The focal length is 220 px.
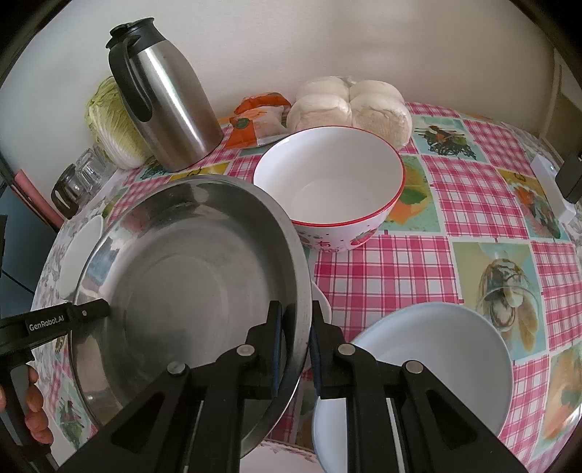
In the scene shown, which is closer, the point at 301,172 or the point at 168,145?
the point at 301,172

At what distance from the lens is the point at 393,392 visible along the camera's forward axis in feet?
0.21

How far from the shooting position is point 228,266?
6.39 inches

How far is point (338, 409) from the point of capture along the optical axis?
93mm

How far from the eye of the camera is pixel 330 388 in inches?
2.55

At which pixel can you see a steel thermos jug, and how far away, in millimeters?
(163, 98), 217 millimeters

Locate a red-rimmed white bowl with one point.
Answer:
[327,189]

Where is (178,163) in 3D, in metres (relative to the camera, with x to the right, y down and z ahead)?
(-0.179, -0.139, 0.306)

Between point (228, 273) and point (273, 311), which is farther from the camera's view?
point (228, 273)

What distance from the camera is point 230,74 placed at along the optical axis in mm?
334

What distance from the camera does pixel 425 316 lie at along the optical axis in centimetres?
9.8

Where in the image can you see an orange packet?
[258,120]

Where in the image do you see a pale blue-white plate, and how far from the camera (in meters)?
(463, 358), 0.089 meters

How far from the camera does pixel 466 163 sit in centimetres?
20.3

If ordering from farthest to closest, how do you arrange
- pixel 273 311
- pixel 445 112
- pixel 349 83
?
pixel 445 112, pixel 349 83, pixel 273 311

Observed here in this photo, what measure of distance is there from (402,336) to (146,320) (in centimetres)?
19.2

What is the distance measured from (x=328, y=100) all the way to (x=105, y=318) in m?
0.33

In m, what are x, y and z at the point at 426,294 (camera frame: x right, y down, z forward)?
(0.106, 0.035, 0.148)

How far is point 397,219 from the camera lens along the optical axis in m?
0.19

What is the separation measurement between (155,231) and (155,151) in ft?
0.63

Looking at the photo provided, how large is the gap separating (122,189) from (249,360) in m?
0.46
